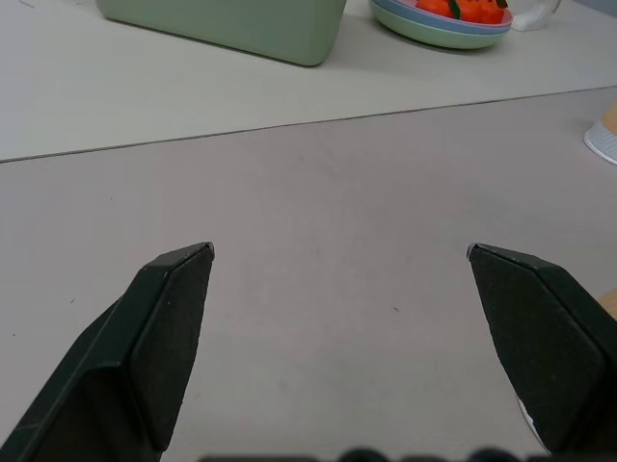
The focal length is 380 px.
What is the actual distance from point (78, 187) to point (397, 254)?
0.618 ft

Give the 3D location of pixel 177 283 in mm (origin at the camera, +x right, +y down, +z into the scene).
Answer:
(-26, 10, 76)

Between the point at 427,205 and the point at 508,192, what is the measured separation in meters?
0.074

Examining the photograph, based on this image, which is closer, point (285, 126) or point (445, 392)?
point (445, 392)

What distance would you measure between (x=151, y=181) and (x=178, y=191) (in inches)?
0.73

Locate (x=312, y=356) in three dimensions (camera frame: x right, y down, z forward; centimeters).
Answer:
(0.3, 5.5, 16.9)

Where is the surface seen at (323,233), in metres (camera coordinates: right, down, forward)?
(0.010, 0.001, 0.224)

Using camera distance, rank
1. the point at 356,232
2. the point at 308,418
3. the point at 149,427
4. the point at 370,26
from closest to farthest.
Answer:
the point at 149,427, the point at 308,418, the point at 356,232, the point at 370,26

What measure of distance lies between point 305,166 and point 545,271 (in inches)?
8.06

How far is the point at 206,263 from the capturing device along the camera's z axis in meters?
0.097

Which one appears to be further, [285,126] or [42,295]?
[285,126]

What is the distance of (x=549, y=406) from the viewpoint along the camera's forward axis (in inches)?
2.74

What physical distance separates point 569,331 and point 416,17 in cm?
47.8

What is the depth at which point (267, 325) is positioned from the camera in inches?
6.98

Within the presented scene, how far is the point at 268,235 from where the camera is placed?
217 millimetres

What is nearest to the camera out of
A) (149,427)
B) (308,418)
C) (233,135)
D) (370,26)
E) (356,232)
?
(149,427)

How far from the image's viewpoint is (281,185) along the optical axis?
24.8cm

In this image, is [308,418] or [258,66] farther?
[258,66]

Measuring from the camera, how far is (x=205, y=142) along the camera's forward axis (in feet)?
0.881

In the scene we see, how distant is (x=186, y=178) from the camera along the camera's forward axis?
238 millimetres

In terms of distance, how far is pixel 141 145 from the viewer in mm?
255

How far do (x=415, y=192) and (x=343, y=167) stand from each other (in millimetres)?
53

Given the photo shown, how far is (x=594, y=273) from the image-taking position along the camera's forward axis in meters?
0.228
